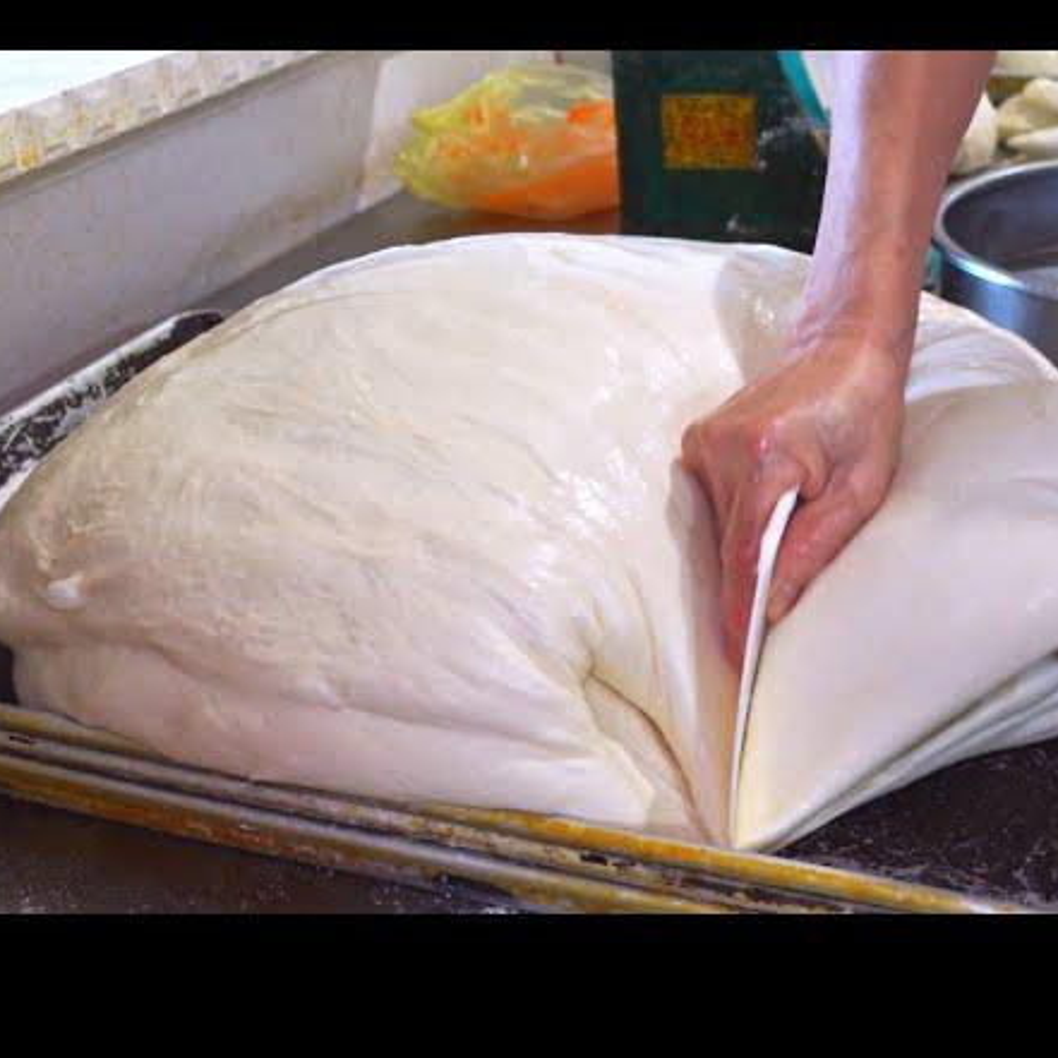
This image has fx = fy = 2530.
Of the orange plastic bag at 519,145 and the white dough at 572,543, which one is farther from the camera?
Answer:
orange plastic bag
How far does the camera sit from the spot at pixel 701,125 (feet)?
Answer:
6.0
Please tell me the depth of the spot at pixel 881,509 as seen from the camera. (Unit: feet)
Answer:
4.2
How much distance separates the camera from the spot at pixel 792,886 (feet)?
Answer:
3.9
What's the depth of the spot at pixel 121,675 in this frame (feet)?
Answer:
4.2
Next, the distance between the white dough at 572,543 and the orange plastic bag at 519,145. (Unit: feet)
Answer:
2.3
